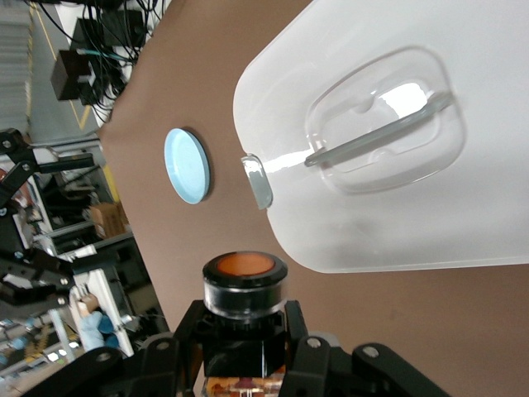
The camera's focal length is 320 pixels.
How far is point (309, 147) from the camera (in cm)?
30.8
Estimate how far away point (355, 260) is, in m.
0.31
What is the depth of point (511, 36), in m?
0.18
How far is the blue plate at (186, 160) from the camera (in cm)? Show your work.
True span ≈ 18.3 cm
Edge pixels: (177, 128), (196, 202)
Span in the image = √((196 - 177)² + (202 - 128)²) = 76 px
Depth = focal length × true span / span in the image = 320 × 18.3 / 76 = 77.1 cm
